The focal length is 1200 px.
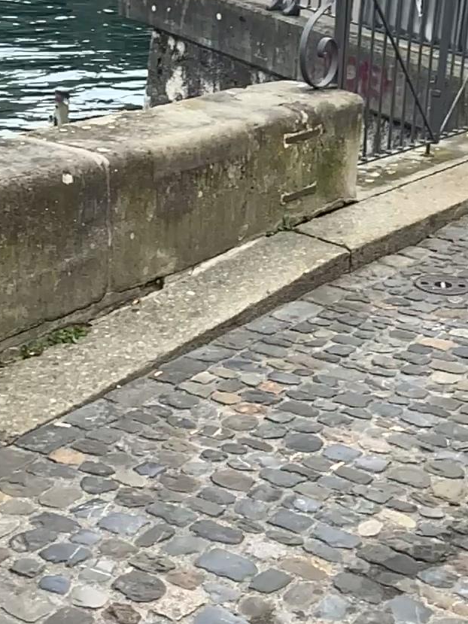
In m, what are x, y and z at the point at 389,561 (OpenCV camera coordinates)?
(0.36, 0.58, 2.76)

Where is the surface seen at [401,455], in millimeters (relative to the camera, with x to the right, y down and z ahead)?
(458, 391, 3264)

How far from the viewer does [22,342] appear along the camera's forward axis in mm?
3793

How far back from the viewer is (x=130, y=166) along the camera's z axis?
161 inches

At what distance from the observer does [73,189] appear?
3.90 meters

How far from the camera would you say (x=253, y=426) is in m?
3.44

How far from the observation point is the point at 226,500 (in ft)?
9.99

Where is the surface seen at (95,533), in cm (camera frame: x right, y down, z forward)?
(-33, 53, 288)

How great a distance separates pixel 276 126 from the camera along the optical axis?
4.88 m

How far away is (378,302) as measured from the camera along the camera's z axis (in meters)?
4.39

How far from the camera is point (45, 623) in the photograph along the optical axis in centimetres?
254

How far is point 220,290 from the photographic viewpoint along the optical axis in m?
4.34
